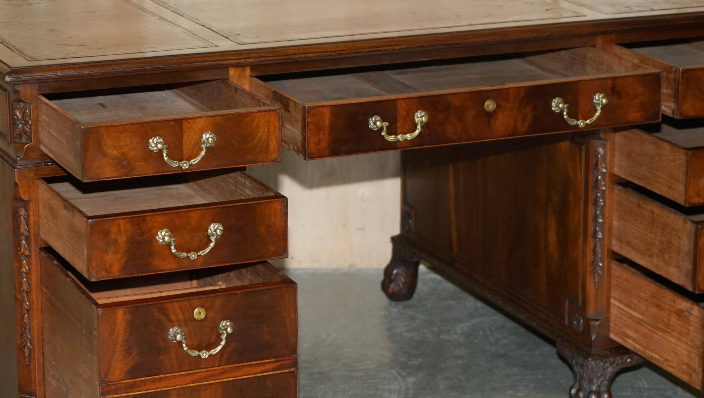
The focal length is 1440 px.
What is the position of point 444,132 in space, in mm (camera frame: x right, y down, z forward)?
(162, -117, 2509)

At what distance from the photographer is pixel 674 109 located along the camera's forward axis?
2.68 m

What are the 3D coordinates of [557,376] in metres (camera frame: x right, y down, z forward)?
(0.46, 0.40, 3.20)

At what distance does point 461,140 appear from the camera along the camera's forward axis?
2520 mm

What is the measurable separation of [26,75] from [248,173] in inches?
20.2

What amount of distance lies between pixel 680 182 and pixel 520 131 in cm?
34

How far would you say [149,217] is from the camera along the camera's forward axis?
227cm

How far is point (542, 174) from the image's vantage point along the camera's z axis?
3.05 meters

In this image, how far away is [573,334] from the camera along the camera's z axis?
3.03 metres

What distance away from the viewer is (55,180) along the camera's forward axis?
258 cm

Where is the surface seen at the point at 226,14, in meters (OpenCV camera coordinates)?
(-0.24, -0.36, 2.79)

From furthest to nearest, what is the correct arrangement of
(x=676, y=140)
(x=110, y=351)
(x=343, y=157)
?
(x=343, y=157), (x=676, y=140), (x=110, y=351)

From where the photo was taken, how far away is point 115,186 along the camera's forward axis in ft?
8.85

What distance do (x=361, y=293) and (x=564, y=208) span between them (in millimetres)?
868

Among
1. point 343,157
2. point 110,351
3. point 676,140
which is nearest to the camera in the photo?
point 110,351

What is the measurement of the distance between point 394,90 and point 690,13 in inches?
24.9

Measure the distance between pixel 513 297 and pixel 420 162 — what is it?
1.60ft

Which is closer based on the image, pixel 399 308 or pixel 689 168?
pixel 689 168

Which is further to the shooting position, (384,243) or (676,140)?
(384,243)

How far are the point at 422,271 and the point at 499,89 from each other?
1.42 meters

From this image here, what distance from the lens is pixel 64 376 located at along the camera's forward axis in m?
2.46

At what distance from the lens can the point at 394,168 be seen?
3.84 metres

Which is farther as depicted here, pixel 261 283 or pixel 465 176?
pixel 465 176
